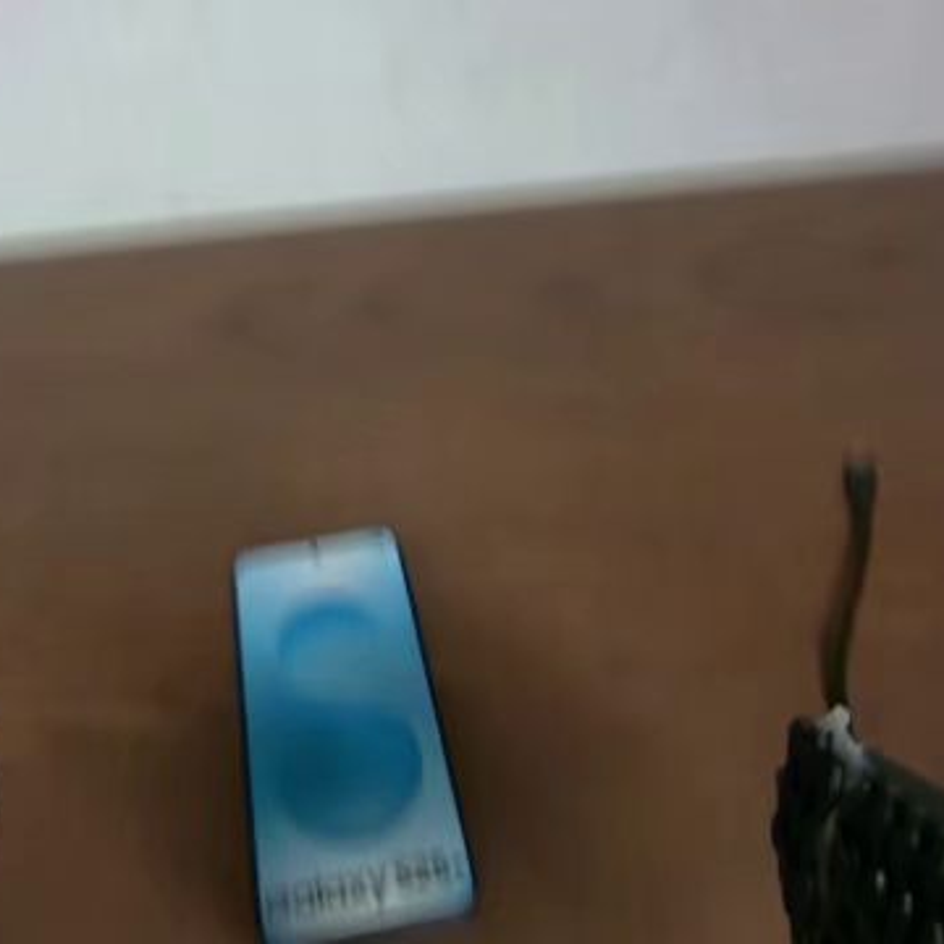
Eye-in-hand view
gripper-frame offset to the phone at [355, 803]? left 11 mm / down 164 mm / forward 147 mm
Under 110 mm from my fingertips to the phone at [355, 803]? no
